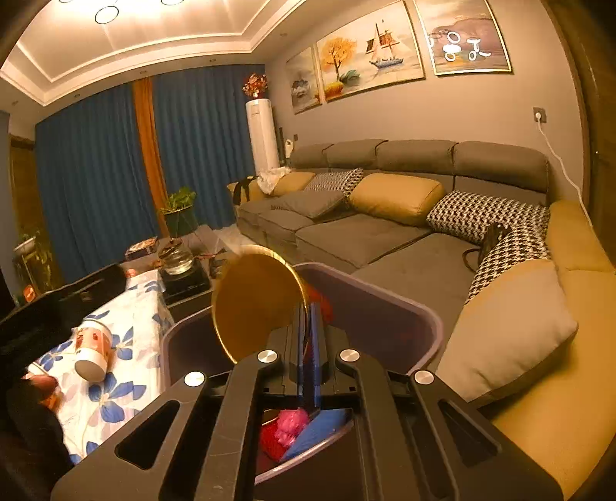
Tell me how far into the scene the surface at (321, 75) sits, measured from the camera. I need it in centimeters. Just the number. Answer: 206.5
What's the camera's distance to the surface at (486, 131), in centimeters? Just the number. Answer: 106.2
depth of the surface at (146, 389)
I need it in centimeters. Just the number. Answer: 20.9
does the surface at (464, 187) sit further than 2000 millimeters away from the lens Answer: No
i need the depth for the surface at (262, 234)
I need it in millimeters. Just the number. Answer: 2103
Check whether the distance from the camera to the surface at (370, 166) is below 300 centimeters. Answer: Yes
